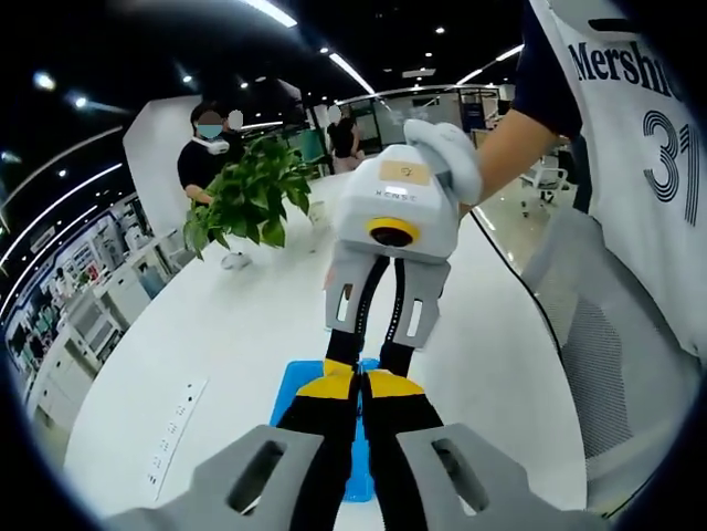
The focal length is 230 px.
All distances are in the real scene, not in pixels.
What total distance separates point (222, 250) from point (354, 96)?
629.0cm

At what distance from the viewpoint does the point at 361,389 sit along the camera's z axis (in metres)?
0.11

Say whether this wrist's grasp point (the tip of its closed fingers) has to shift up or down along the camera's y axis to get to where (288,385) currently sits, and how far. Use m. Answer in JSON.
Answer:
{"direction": "down", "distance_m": 0.092}

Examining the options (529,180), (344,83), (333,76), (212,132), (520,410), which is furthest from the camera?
(344,83)

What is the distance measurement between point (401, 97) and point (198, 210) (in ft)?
21.27

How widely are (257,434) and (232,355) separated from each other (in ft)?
1.32

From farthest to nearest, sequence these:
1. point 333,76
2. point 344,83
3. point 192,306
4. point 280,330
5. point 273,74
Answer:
point 344,83
point 333,76
point 273,74
point 192,306
point 280,330

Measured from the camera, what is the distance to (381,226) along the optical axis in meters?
0.11

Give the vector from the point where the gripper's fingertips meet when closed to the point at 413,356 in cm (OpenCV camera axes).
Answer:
(7.6, 6.9, 19.1)

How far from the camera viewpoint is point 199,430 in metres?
0.24

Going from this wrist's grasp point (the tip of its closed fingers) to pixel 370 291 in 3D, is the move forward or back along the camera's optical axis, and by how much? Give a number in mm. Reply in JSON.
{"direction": "forward", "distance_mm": 57}

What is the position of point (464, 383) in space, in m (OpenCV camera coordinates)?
(0.137, 0.149, 0.249)

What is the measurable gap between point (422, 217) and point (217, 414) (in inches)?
15.67

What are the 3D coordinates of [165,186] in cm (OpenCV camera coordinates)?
(-257.9, -107.3, 218.7)

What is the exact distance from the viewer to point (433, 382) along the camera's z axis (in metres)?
0.27

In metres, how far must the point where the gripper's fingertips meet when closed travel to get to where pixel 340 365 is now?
0.04

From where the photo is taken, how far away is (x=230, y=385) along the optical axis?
1.034ft

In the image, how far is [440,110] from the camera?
16.207 ft

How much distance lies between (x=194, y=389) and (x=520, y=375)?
530 millimetres

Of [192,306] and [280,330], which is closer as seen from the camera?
[280,330]

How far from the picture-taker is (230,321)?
0.47 m

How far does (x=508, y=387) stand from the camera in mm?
220

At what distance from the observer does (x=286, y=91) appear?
1.32 meters

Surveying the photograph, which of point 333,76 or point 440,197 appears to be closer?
point 440,197

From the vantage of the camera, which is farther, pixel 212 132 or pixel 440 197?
pixel 212 132

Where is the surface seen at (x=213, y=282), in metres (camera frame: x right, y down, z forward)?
(-0.464, 0.052, 0.649)

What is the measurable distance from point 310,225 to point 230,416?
0.69 metres
